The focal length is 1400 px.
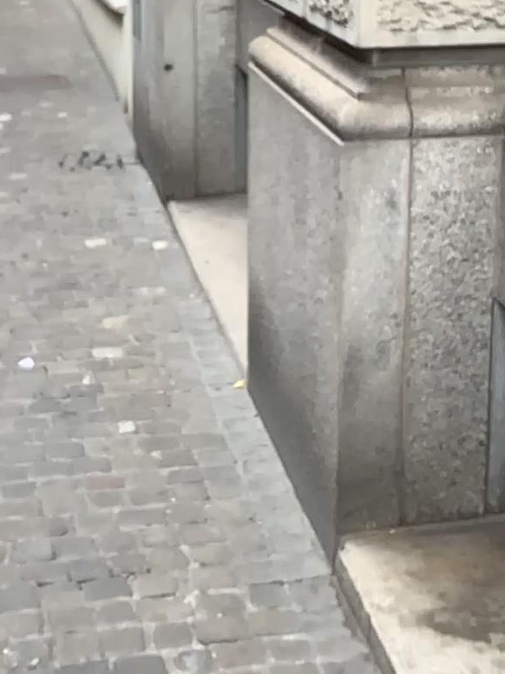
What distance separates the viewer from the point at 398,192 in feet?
8.97

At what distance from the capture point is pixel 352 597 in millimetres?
2780

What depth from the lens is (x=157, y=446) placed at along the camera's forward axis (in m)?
3.63

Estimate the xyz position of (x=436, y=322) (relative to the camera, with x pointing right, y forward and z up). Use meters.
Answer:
(0.37, 2.83, 0.03)

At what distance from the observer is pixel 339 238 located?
2.84 m

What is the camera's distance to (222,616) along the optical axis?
9.28ft

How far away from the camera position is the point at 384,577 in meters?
2.81

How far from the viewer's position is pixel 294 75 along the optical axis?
3.09 metres

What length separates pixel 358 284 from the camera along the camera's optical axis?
2780mm

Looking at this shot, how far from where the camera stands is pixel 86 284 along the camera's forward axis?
4.92 metres
